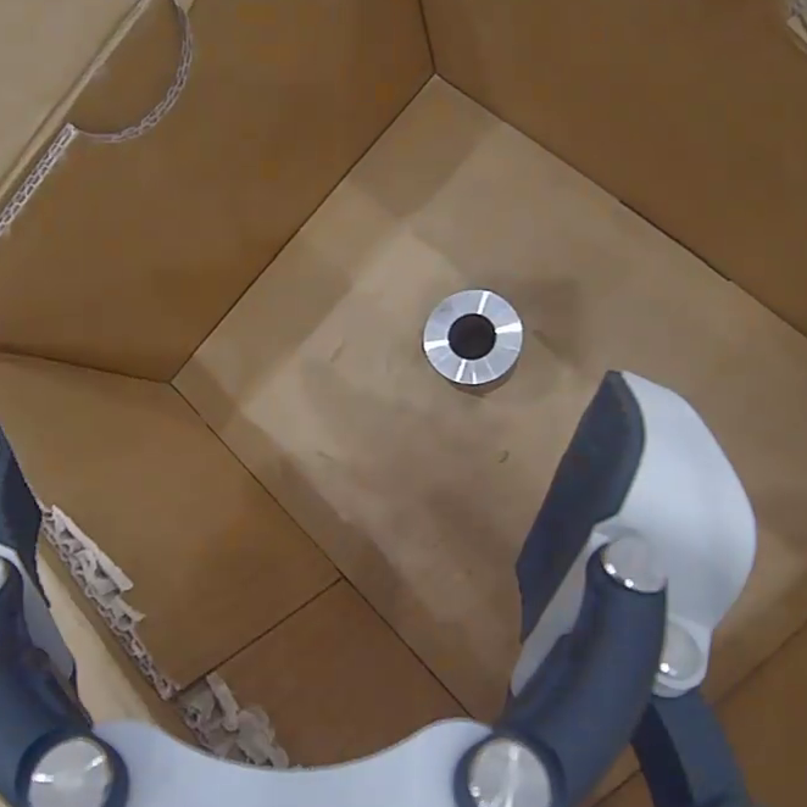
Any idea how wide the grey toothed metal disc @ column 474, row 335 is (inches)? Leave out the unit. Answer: 1.5
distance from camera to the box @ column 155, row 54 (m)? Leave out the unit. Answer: 0.185
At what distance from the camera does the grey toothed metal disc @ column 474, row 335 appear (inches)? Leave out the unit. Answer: 9.2
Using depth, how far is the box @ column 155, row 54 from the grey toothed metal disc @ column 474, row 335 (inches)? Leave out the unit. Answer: 6.0
